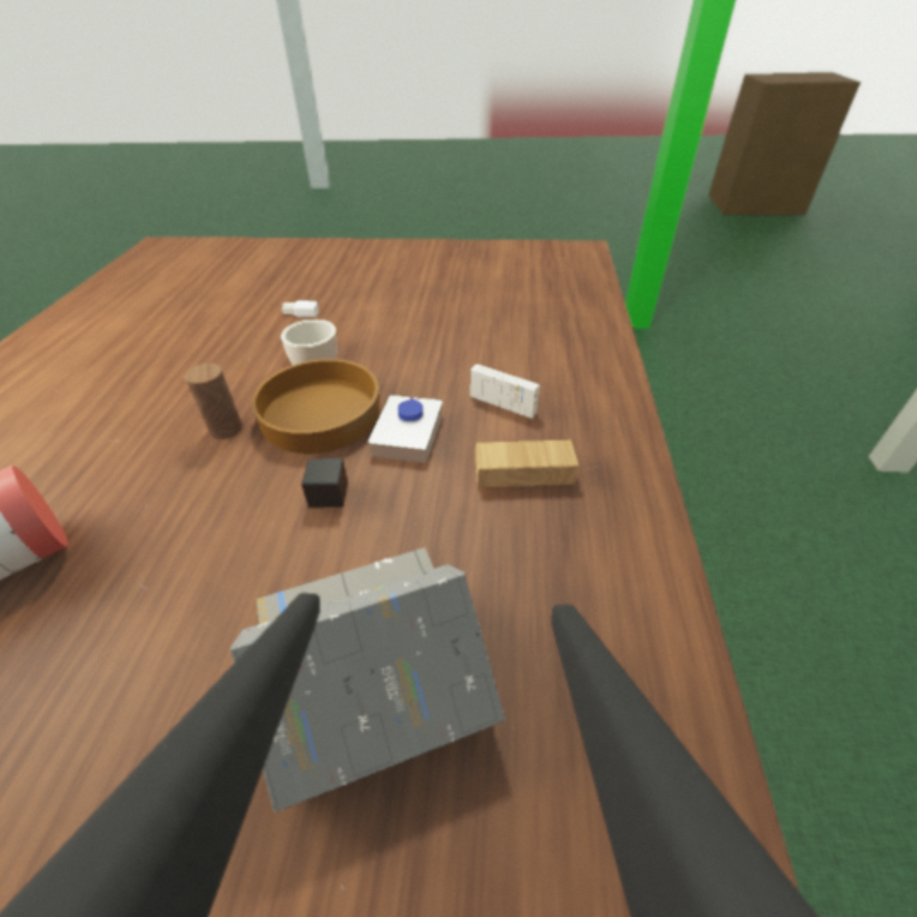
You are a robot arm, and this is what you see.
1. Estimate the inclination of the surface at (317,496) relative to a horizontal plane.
90°
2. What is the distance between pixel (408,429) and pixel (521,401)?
102 millimeters
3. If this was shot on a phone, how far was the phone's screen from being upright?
43°
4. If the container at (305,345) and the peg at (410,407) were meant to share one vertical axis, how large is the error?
159 millimeters
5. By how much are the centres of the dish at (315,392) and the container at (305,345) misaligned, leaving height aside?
99 millimeters
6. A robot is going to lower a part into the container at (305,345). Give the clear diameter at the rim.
48 millimeters
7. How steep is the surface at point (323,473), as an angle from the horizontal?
1°
